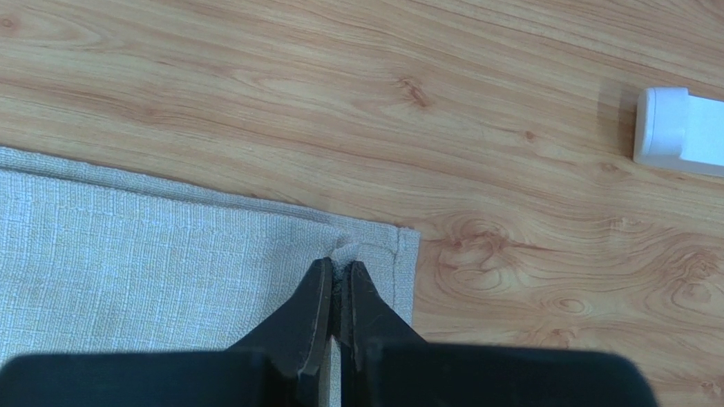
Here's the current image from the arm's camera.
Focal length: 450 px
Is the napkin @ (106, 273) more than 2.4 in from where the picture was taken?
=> Yep.
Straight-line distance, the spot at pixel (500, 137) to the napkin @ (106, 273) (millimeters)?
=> Roughly 165 mm.
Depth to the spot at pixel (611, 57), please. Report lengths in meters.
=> Roughly 0.217 m.
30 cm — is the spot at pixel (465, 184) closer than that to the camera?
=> Yep.
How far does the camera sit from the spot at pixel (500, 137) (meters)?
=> Roughly 0.198 m.
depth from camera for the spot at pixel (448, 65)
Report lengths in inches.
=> Roughly 7.6 in.
